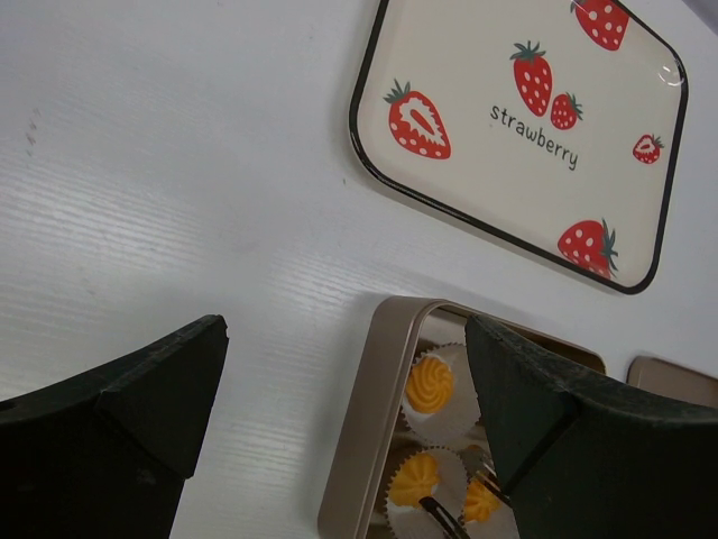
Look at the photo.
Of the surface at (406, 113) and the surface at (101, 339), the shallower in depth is the surface at (101, 339).
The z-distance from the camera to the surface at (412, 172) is 327 millimeters.
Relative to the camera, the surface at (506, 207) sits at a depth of 367 millimeters.
